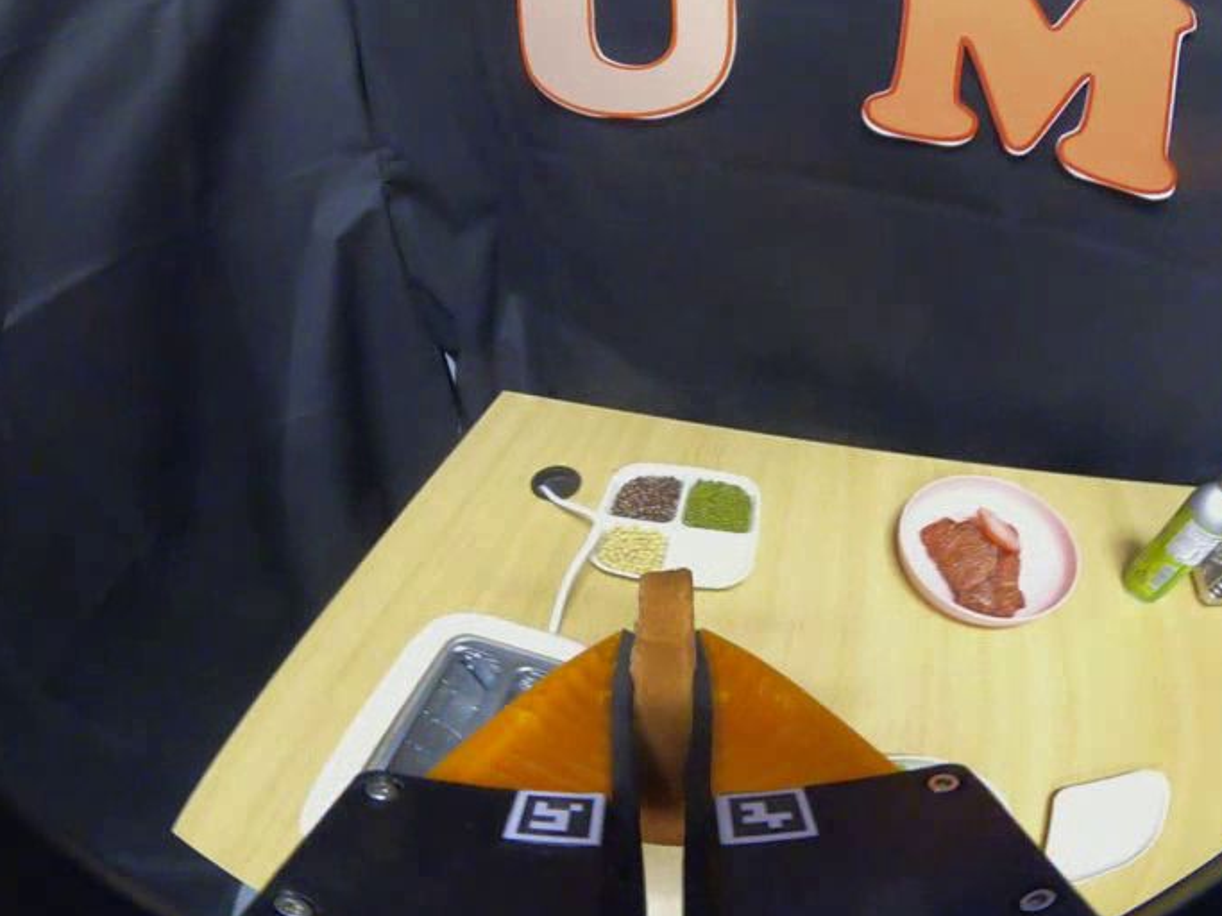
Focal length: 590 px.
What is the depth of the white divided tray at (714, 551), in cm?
56.4
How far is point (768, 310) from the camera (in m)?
0.72
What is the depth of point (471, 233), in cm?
83.9
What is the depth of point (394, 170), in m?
0.73
